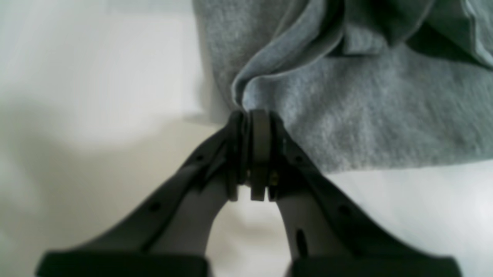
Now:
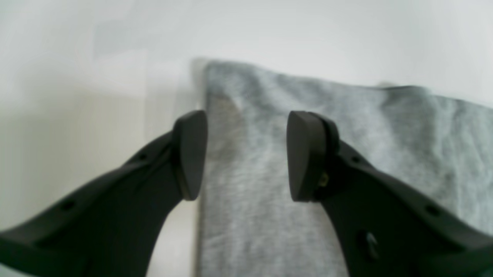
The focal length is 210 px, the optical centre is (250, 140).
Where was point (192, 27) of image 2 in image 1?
out of view
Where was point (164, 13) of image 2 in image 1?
out of view
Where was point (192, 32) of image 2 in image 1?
out of view
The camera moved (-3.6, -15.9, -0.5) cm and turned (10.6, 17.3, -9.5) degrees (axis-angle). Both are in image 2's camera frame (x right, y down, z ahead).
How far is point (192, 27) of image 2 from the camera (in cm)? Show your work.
Match in image 1: out of view, so can't triangulate
Depth ≈ 15.2 cm
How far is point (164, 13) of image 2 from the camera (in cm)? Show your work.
Match in image 1: out of view, so can't triangulate
Depth ≈ 14.8 cm
